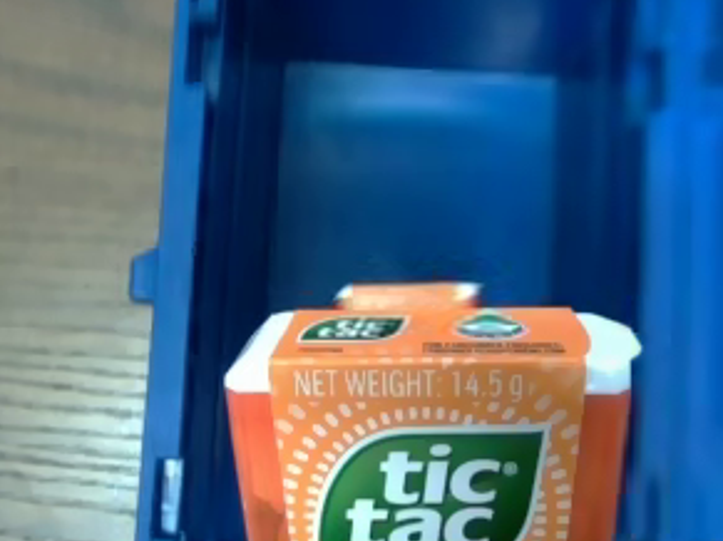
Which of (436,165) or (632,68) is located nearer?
(632,68)

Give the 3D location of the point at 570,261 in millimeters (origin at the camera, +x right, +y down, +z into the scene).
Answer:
(56, -2, 212)

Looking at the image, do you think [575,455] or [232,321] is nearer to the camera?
[575,455]

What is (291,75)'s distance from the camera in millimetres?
234

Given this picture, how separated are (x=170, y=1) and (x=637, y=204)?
0.526 feet

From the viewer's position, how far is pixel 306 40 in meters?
0.220

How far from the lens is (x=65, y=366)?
0.233 m

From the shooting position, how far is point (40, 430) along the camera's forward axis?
0.230 m

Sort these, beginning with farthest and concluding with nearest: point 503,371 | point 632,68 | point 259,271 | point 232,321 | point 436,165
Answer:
point 436,165, point 259,271, point 232,321, point 632,68, point 503,371

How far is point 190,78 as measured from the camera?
0.511 feet

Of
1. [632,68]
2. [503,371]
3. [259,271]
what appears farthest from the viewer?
[259,271]

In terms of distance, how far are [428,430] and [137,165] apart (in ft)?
0.622

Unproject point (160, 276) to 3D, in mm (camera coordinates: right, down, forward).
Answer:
(-36, 1, 150)

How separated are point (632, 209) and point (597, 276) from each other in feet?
0.090

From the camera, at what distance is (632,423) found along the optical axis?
14.5cm

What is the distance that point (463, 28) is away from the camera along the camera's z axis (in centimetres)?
20.5

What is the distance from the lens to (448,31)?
0.208 metres

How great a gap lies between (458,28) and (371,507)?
158mm

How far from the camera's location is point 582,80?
21.1cm

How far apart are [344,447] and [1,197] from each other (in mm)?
201

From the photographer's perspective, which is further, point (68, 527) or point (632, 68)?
point (68, 527)

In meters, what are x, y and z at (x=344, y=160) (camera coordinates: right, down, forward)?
(-0.004, -0.031, 0.231)
